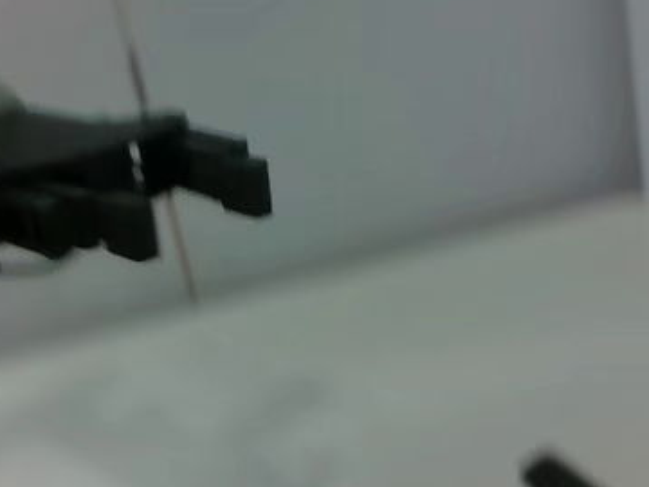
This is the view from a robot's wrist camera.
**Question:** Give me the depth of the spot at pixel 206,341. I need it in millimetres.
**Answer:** It's 785 mm away.

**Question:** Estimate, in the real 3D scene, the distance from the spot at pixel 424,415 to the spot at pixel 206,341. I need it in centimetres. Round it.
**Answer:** roughly 20 cm

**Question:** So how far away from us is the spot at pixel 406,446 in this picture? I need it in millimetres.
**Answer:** Approximately 615 mm.

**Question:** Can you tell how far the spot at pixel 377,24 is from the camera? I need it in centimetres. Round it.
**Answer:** Close to 79 cm.

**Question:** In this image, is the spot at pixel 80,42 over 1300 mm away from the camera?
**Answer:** No

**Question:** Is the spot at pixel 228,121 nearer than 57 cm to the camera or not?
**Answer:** No

